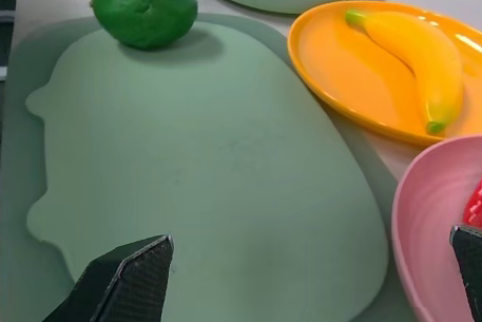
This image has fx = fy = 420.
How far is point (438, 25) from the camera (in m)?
0.37
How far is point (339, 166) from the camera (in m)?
0.25
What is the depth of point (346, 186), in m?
0.24
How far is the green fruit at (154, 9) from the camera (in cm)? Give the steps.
Physical size: about 6.9 cm
Edges: (94, 9), (196, 9)
Size in the image = 196 - 94 = 102 px
Distance from the camera = focal length * physical size / size in the image = 420 * 6.9 / 102 = 28.4 cm
